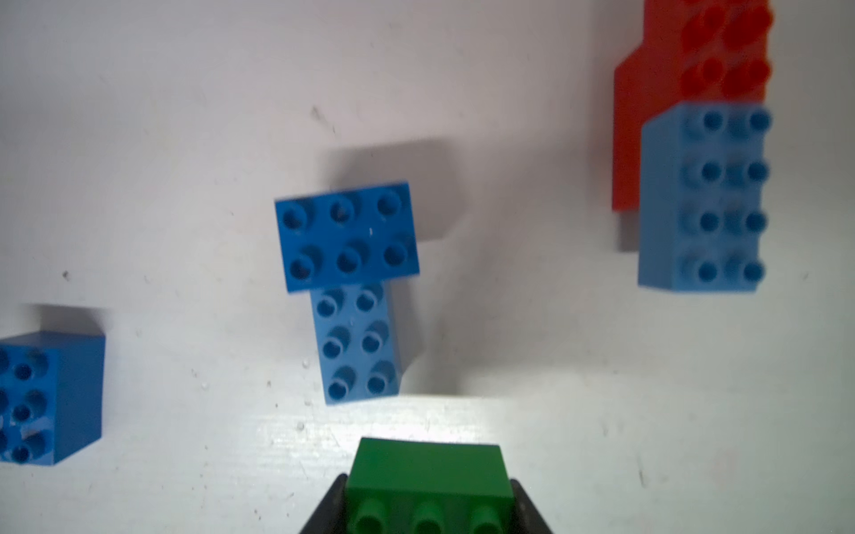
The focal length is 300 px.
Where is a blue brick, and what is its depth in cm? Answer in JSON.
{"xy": [705, 167], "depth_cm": 10.8}
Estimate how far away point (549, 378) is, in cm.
14.8
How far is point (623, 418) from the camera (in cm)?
14.9
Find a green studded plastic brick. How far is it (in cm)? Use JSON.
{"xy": [420, 488], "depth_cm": 7.9}
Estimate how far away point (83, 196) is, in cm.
13.9
